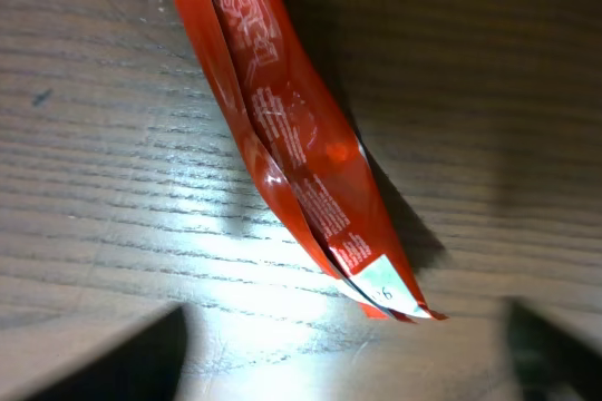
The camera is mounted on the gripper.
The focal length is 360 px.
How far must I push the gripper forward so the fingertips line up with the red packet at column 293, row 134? It's 1.8 cm.
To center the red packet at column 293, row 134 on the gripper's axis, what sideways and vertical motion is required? Go 1.2 cm to the left and 4.8 cm up.
